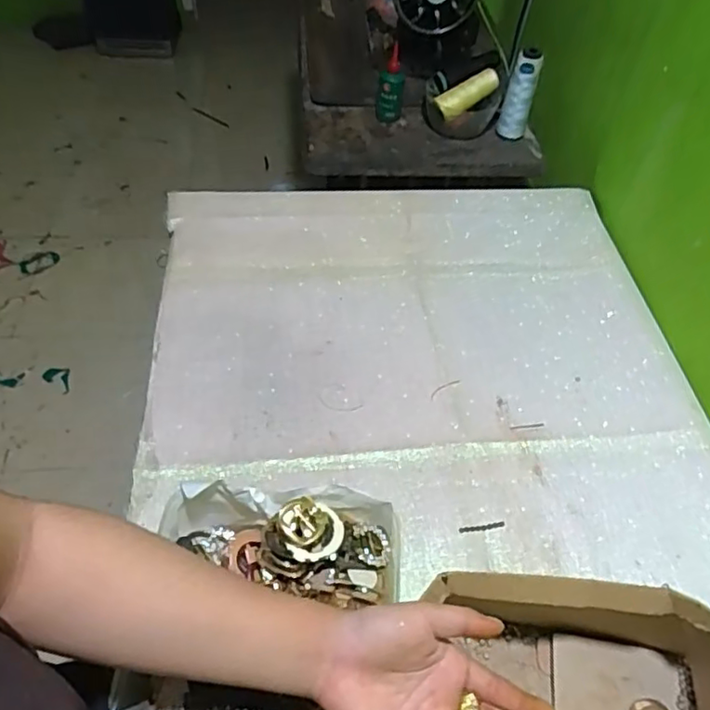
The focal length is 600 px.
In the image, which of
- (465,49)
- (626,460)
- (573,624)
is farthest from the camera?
(465,49)

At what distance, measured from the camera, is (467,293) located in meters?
0.754

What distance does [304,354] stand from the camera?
682 mm

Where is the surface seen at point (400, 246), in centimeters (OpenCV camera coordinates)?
(5.9, -14.2, 79.3)

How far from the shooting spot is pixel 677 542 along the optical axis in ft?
1.823

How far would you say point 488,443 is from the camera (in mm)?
618

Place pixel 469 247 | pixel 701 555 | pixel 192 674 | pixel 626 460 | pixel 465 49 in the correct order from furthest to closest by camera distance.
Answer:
pixel 465 49
pixel 469 247
pixel 626 460
pixel 701 555
pixel 192 674

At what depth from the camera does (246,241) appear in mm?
795

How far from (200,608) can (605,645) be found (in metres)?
0.318

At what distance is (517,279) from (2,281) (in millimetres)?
1531

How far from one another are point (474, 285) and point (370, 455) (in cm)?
28.2

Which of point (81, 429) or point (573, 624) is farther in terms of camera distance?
point (81, 429)

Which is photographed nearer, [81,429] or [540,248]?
[540,248]

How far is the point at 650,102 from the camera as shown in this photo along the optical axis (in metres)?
0.718

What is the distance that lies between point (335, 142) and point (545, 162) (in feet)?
1.075

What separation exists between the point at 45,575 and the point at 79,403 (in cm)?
125.3

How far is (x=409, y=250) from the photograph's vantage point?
0.792 m

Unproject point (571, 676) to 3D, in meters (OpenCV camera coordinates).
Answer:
(0.164, 0.242, 0.455)

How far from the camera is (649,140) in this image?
2.358ft

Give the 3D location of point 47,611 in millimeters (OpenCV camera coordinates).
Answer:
(-165, 138, 323)

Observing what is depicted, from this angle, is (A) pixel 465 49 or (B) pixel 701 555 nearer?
(B) pixel 701 555

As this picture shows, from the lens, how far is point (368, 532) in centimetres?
48.9

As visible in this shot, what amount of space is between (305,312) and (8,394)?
3.646ft
